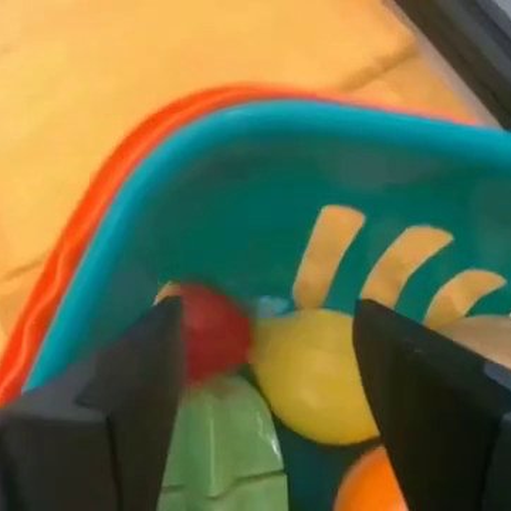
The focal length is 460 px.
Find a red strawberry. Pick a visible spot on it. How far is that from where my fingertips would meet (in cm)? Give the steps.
Where the fingertips would meet: at (267, 332), depth ≈ 10.9 cm
Red strawberry: at (215, 318), depth ≈ 15.7 cm
Forward = object depth − fingertip depth = 15.7 − 10.9 = 4.8 cm
Right of the fingertips ≈ -1.3 cm
Down from the fingertips ≈ 0.4 cm
Distance = √(forward² + right² + down²) = √(4.8² + (-1.3)² + 0.4²) = 5.0 cm
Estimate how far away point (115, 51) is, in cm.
22.7
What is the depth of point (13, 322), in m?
0.20
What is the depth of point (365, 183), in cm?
12.6
